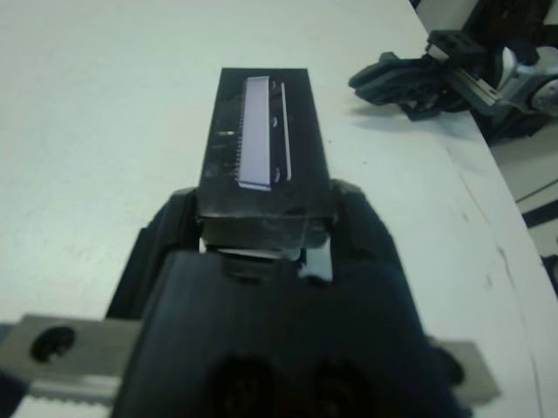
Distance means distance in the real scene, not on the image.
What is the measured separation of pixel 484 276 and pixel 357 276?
0.18 meters

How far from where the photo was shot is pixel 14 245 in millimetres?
120

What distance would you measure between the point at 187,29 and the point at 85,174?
0.19 meters

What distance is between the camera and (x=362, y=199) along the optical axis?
0.302 feet

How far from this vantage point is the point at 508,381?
0.459 ft

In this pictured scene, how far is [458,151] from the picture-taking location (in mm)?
244

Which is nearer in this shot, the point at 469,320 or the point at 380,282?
the point at 380,282

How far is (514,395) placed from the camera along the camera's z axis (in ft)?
0.45

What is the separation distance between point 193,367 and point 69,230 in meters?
0.12

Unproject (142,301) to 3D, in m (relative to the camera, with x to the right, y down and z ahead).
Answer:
(-0.029, 0.022, 0.061)

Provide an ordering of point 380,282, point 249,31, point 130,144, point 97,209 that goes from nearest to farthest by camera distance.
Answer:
1. point 380,282
2. point 97,209
3. point 130,144
4. point 249,31

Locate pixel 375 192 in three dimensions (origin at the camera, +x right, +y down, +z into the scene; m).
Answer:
(0.083, -0.013, 0.192)

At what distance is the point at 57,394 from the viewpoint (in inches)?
1.82

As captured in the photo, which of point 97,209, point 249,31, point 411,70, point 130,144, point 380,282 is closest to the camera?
point 380,282

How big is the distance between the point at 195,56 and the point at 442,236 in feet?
0.82

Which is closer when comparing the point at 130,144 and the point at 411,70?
the point at 130,144

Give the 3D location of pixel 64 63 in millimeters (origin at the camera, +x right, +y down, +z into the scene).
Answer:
(-148, -110, 189)

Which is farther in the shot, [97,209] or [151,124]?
[151,124]

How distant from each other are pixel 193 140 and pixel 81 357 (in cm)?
15.2

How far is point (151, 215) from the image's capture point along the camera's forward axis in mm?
143

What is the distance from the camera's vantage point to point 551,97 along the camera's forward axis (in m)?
0.22

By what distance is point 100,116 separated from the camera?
0.560 ft

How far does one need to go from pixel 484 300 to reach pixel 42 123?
302 mm
